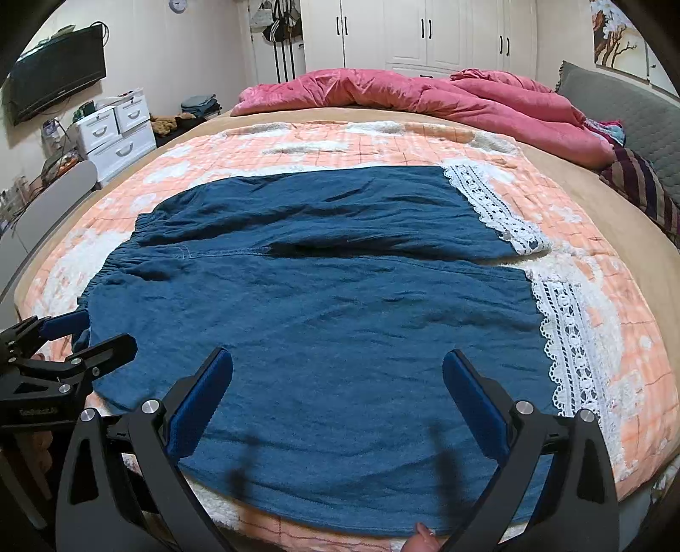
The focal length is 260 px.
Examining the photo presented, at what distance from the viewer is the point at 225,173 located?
41.3 cm

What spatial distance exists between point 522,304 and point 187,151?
77.6 centimetres

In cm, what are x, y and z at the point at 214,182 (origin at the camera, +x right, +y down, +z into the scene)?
(-17.6, -13.9, 32.4)

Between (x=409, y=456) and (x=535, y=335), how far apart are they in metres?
0.13

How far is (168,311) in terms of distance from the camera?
0.19 m

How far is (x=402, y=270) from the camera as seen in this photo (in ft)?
0.70

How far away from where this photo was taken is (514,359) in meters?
0.14

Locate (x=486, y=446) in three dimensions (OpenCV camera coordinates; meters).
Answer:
(0.048, 0.054, 0.061)

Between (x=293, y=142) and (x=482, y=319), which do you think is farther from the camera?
(x=293, y=142)

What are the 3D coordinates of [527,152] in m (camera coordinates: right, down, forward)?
(0.526, -0.352, 0.516)

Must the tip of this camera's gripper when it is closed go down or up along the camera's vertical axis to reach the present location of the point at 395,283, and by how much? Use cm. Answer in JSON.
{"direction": "up", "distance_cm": 3.3}

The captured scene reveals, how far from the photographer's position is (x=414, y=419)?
126mm

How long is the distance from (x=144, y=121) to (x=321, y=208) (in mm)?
1760

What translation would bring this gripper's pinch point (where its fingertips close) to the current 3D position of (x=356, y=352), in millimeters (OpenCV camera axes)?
(11, 11, 34)

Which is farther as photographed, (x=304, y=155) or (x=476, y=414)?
(x=304, y=155)

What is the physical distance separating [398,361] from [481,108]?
93.3 cm

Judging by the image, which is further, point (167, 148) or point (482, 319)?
point (167, 148)

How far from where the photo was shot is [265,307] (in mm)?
192

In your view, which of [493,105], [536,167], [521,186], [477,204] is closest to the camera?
[477,204]

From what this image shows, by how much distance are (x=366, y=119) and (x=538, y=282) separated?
2.336 ft

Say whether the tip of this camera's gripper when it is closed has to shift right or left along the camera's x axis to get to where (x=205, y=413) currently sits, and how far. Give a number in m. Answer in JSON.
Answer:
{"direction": "left", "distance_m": 0.049}

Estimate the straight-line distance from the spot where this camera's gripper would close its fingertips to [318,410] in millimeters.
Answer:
42

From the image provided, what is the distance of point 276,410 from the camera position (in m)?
0.14

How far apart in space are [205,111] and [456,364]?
2552mm

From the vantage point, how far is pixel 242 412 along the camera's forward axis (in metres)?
0.14

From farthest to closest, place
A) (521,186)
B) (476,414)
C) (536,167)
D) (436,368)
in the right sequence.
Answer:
(536,167)
(521,186)
(436,368)
(476,414)

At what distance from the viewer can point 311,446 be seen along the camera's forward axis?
12.2 centimetres
